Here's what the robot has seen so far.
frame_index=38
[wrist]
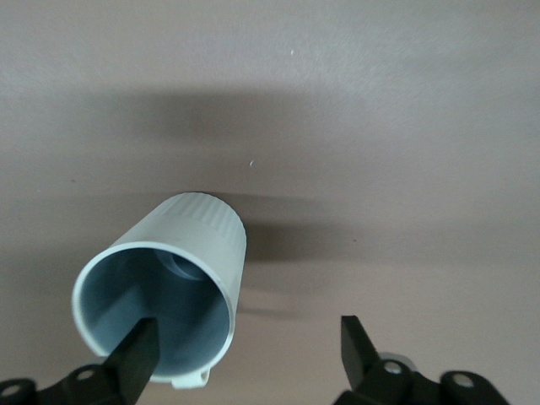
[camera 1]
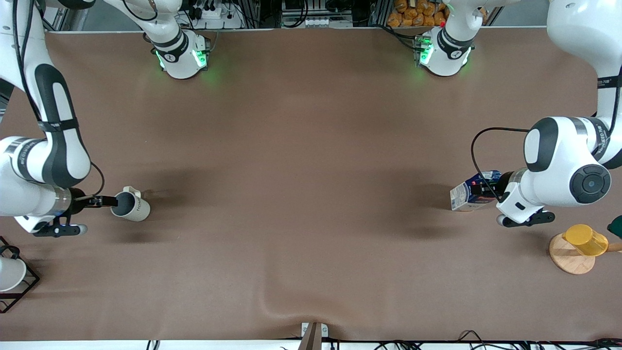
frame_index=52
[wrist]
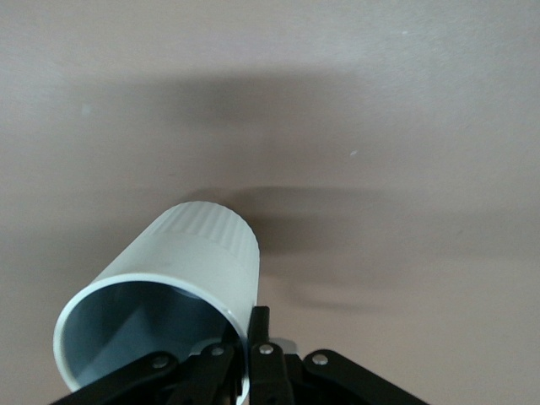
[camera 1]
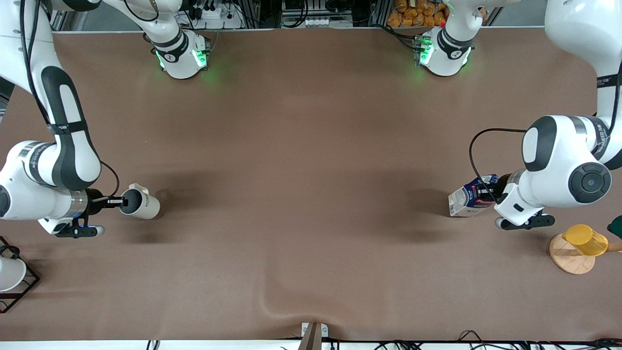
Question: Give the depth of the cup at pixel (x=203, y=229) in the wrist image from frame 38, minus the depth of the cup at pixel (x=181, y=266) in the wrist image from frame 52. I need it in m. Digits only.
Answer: 0.047

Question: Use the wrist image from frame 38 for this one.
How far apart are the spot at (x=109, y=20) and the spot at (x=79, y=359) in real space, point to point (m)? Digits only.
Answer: 0.280

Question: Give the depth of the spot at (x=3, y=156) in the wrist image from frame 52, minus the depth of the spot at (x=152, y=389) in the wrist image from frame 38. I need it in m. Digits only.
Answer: -0.045

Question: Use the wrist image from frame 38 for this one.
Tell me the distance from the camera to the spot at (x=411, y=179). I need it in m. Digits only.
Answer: 0.232

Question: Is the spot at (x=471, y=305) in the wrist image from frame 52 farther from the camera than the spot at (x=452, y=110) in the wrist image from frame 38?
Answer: yep

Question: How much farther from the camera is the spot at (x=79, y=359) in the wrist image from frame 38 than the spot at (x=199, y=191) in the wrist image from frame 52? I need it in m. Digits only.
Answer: 0.045

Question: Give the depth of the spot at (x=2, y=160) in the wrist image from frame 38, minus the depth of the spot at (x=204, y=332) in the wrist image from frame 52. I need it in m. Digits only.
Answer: 0.034

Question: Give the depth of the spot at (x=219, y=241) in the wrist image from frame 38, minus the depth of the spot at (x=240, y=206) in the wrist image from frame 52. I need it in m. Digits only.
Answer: -0.063

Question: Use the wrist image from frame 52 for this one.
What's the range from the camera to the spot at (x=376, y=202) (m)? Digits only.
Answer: 0.234

